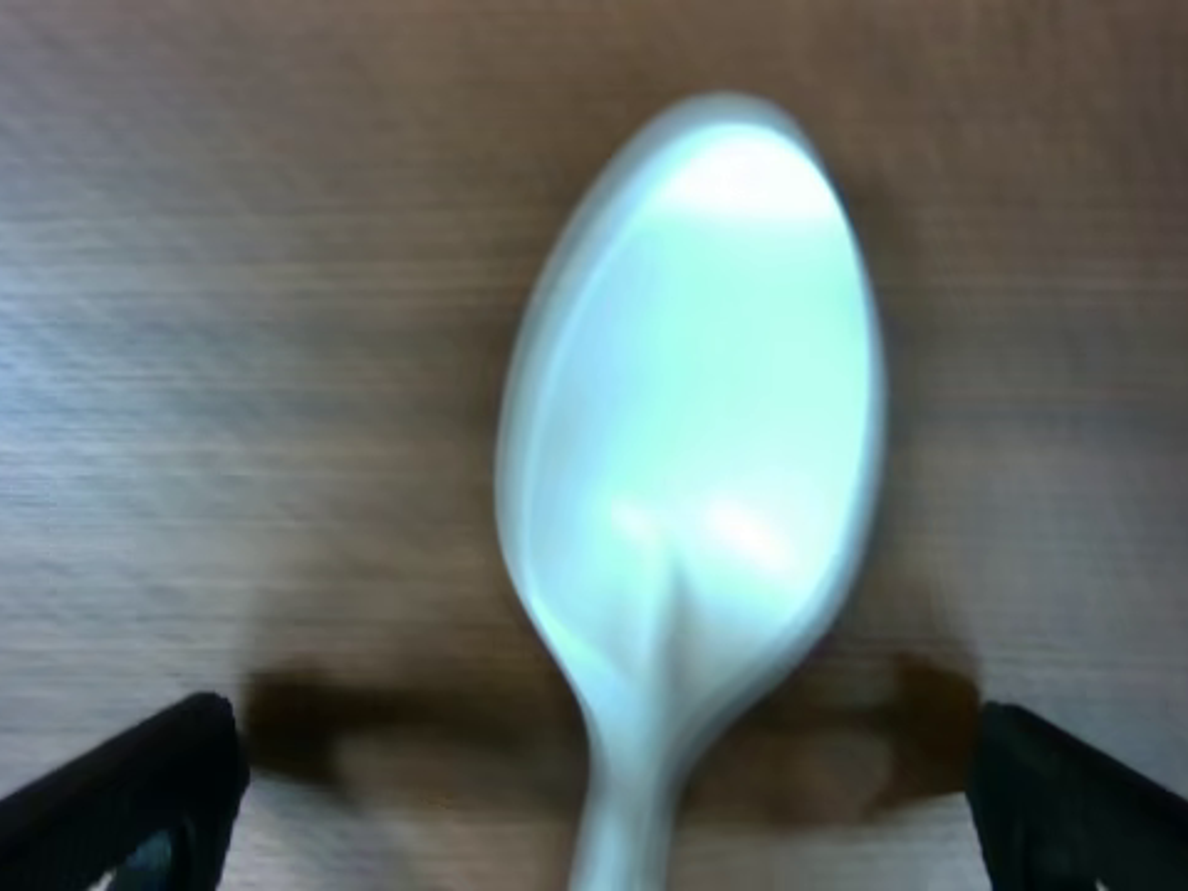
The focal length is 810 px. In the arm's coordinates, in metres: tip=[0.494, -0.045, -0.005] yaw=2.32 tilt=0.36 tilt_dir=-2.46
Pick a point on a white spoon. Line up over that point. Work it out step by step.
White spoon: pixel (696, 384)
Going straight down, the gripper lands at: (602, 735)
Offset right in the image ≈ 0.011 m
Offset up in the image ≈ 0.041 m
Image right, in the arm's axes = (cos(yaw), sin(yaw)) = (cos(2.32), sin(2.32)) = (-0.681, 0.732)
Image up, in the arm's axes = (-sin(yaw), cos(yaw)) = (-0.732, -0.681)
Move = offset right · image right + offset up · image up = 0.011 · (-0.681, 0.732) + 0.041 · (-0.732, -0.681) = (-0.038, -0.020) m
New position = tip + move = (0.494, -0.045) + (-0.038, -0.020) = (0.456, -0.065) m
Distance to move = √((-0.038)² + (-0.020)²) = 0.043 m
Lined up already (within 0.02 m)? 0.043 ≥ 0.02, so no
